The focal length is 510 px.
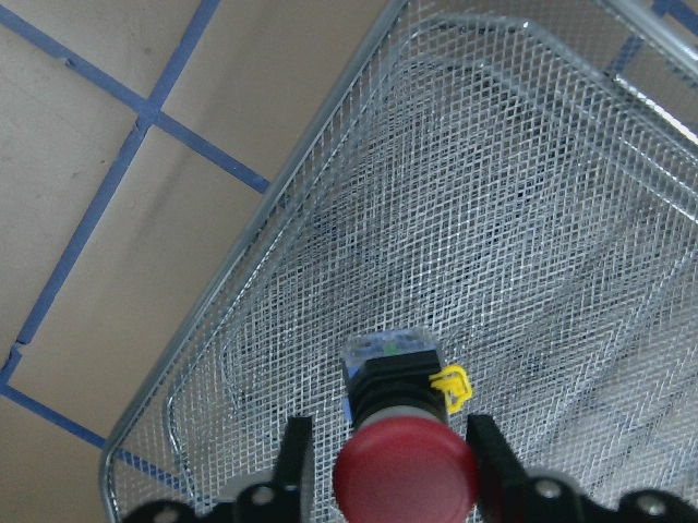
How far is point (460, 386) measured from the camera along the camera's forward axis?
177 millimetres

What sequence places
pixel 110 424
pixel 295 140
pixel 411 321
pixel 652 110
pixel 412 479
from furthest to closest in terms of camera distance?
1. pixel 110 424
2. pixel 295 140
3. pixel 411 321
4. pixel 652 110
5. pixel 412 479

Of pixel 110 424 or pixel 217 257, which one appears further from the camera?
pixel 110 424

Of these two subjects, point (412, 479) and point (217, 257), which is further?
point (217, 257)

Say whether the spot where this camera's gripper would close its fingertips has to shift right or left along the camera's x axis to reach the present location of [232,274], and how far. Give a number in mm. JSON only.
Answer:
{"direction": "left", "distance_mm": 59}

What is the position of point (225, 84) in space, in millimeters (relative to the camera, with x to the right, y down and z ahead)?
(-81, -115, 325)

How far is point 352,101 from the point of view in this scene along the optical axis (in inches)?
7.48

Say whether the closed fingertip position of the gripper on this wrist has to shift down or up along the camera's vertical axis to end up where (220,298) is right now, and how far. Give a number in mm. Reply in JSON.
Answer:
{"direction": "up", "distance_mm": 43}

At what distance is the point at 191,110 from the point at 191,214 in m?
0.07

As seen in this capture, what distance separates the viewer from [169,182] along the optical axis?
34.0 cm

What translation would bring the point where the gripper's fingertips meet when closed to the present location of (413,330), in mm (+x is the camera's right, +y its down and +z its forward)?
(15, -29, 57)

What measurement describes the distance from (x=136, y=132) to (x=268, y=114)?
3.45 inches

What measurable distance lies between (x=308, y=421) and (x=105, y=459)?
11.4 centimetres

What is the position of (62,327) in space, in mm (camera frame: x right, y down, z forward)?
(-209, 47, 367)

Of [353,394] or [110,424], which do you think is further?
[110,424]

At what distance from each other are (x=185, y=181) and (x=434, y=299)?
0.597 ft

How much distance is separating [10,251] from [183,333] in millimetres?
229

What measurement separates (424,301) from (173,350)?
0.15 m

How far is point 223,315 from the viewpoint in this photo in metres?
0.23

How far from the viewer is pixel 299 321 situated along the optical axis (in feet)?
1.08

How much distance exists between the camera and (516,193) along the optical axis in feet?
0.94

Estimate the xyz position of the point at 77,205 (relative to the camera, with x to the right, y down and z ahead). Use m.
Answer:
(-0.185, -0.039, 0.344)

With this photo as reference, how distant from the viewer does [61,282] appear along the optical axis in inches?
14.09

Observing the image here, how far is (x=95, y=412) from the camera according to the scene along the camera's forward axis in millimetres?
384

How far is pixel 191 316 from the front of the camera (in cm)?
20.2

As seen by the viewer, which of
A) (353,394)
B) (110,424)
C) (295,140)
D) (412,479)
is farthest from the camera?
(110,424)

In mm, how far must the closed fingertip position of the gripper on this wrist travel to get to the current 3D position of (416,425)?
27
